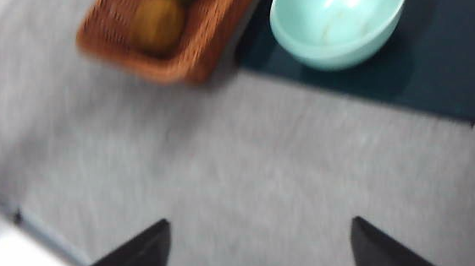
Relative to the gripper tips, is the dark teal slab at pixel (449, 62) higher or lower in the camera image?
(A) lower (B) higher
(B) higher
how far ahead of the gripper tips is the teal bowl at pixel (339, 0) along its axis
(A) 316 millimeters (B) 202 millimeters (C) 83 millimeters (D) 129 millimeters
(A) 316 millimeters
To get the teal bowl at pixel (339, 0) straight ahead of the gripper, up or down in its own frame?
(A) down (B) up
(B) up
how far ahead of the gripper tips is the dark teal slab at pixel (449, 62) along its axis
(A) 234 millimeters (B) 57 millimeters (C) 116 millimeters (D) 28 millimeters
(A) 234 millimeters
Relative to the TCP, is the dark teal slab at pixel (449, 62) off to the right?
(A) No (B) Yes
(B) Yes
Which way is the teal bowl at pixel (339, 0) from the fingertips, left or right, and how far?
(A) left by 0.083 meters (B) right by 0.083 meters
(B) right by 0.083 meters
